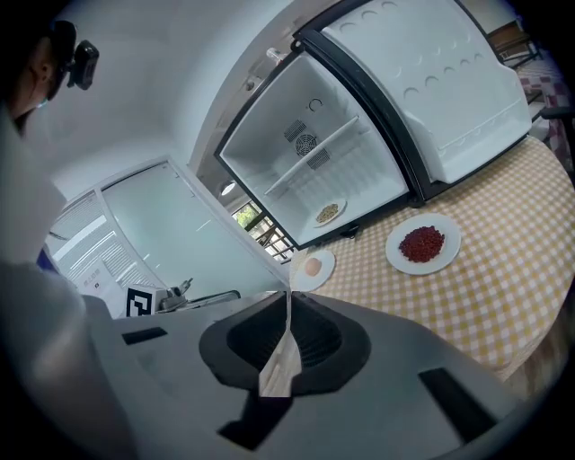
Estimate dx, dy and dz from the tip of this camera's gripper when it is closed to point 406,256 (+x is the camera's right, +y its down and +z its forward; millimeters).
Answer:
(238, 6, 108)

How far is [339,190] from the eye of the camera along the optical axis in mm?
534

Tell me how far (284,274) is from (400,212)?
172.9cm

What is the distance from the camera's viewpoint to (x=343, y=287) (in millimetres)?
284

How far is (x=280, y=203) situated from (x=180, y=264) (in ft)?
4.11

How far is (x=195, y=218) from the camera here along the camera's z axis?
138.4 centimetres

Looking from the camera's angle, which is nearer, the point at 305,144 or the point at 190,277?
the point at 305,144

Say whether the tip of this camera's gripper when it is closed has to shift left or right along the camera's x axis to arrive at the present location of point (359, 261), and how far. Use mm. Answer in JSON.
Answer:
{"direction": "right", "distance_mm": 183}

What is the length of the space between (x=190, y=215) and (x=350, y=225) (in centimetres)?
163.3

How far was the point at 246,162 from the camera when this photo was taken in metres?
0.46

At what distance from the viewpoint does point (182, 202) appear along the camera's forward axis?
1.34m

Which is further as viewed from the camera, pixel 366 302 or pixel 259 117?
pixel 259 117

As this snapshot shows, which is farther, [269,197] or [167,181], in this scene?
[167,181]

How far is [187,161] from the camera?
58.34 inches

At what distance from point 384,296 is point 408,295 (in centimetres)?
4.4

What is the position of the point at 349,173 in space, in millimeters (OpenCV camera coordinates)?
(236, -206, 487)

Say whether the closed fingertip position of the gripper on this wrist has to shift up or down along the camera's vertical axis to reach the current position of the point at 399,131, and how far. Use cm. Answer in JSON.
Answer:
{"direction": "up", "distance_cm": 23.2}

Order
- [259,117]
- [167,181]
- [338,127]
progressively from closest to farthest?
[259,117] → [338,127] → [167,181]

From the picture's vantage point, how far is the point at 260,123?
0.38 metres

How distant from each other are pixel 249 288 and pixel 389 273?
5.139 feet

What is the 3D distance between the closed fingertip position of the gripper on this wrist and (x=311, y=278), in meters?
0.31

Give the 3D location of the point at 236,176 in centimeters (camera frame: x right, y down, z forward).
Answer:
(-17.3, -16.6, 42.0)

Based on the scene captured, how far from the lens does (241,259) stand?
158.9cm

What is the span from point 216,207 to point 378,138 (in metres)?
1.72

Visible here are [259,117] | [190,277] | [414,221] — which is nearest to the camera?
[414,221]

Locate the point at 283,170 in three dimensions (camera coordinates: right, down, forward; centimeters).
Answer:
(-2.3, -24.8, 57.1)

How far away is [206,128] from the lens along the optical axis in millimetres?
1218
